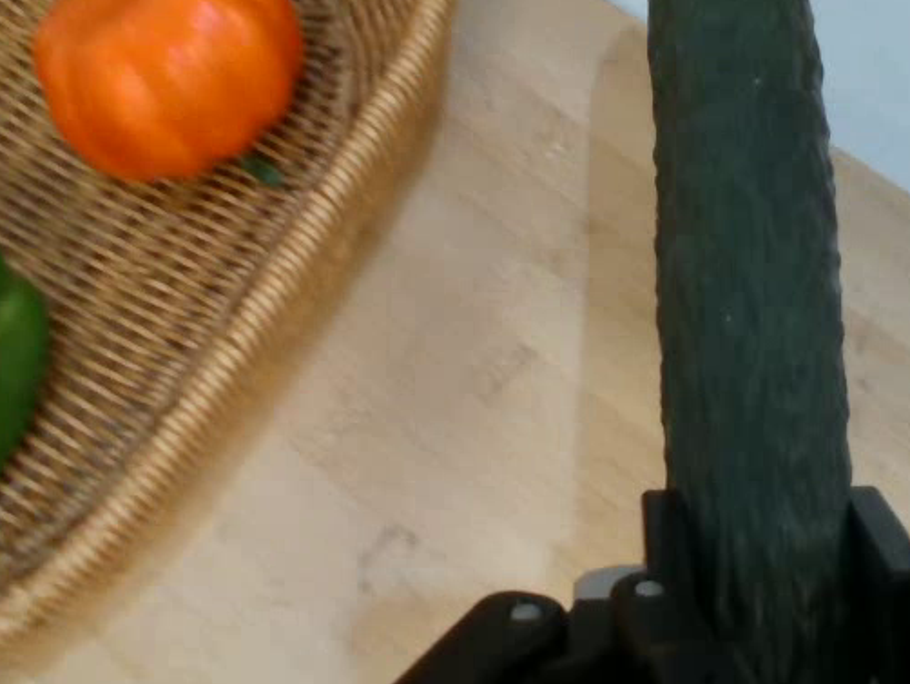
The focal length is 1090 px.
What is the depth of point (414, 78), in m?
0.300
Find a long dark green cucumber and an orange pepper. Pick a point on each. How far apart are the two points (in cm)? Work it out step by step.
Long dark green cucumber: at (753, 329), depth ~ 16.7 cm
Orange pepper: at (171, 48), depth ~ 30.8 cm
Gap across the image ~ 16.1 cm
Depth gap = 30.8 - 16.7 = 14.1 cm
Total distance = sqrt(gap across the image**2 + depth gap**2) = sqrt(16.1**2 + 14.1**2) = 21.4 cm
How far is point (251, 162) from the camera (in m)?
0.361
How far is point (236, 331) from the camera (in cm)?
28.9
